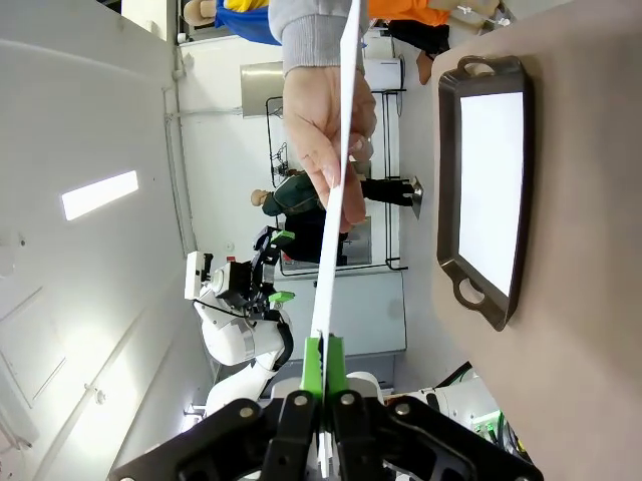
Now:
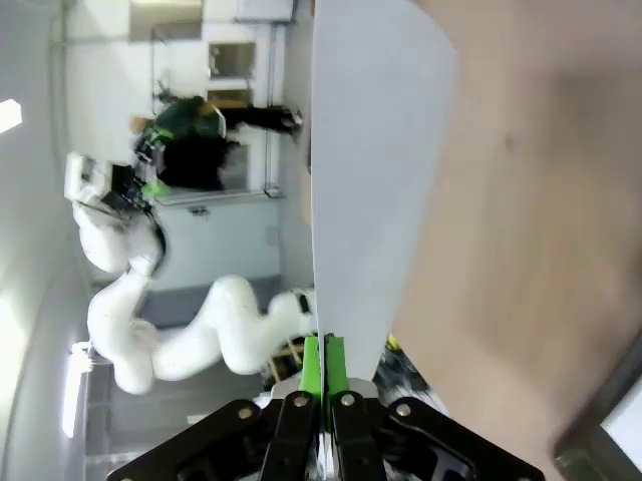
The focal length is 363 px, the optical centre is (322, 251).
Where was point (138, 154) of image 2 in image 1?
[259, 252]
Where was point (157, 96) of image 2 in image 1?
[276, 169]
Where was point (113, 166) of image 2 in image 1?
[231, 263]
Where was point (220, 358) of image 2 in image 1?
hidden
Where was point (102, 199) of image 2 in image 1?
[221, 296]
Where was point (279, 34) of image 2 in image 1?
[391, 103]
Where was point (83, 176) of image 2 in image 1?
[200, 273]
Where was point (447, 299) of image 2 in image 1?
[588, 418]
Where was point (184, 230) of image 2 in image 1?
[305, 301]
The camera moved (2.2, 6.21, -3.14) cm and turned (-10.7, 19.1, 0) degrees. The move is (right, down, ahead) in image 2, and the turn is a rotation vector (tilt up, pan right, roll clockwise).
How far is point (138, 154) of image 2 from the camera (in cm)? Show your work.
Match in image 1: (259, 252)
Lens distortion: too large to triangulate
Depth ≈ 53.9 cm
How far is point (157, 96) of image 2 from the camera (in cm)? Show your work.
Match in image 1: (276, 169)
Lens distortion: too large to triangulate
Depth ≈ 362.6 cm
